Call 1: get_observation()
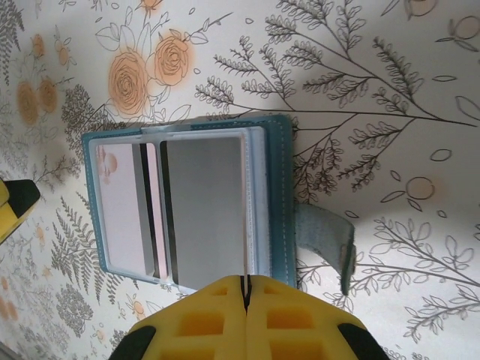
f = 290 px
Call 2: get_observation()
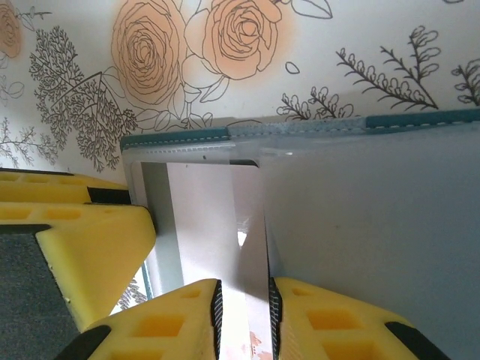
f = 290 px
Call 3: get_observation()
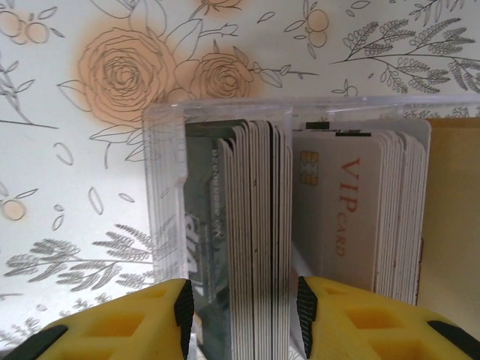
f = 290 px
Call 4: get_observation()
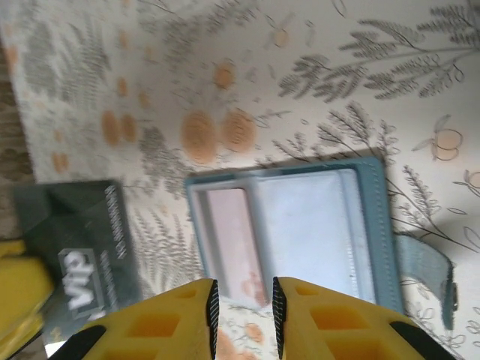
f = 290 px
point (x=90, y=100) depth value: 33.7 cm
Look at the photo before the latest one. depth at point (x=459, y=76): 15.0 cm
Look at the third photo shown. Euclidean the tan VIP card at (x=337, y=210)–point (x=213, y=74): 8.3 cm
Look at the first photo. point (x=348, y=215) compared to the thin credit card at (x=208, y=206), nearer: point (x=348, y=215)
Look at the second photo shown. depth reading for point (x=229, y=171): 8.9 cm
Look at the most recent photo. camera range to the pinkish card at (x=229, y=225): 21.0 cm
